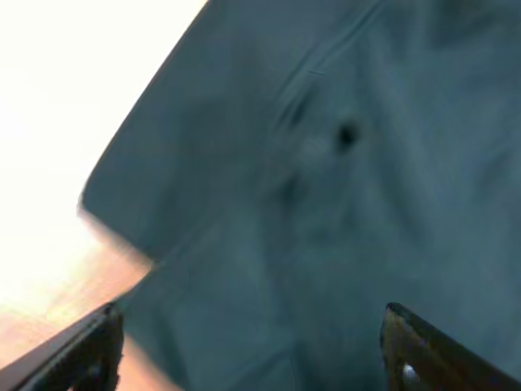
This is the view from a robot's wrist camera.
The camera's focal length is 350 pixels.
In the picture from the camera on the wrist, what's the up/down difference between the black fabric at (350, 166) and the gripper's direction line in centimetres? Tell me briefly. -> Approximately 0.1 centimetres up.
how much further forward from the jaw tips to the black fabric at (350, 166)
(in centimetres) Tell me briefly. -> 11.2 centimetres more.
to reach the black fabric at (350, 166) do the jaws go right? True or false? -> True
